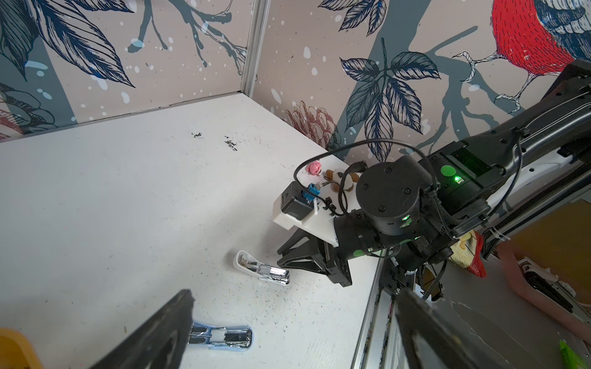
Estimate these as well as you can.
Of the two, point x=335, y=13 and point x=130, y=33, which one is farther back?
[A] point x=335, y=13
[B] point x=130, y=33
[A] point x=335, y=13
If you measured straight from point x=312, y=166 to point x=195, y=305 with a ruler, what would you get?
[A] 20.8 cm
[B] 43.2 cm
[B] 43.2 cm
Looking at this photo, would you say point x=312, y=166 is nearer to the camera than point x=449, y=159?
[A] Yes
[B] No
[B] No
Compare point x=381, y=175 with point x=195, y=305: which one is closer to the camera?
[A] point x=381, y=175
[B] point x=195, y=305
[A] point x=381, y=175
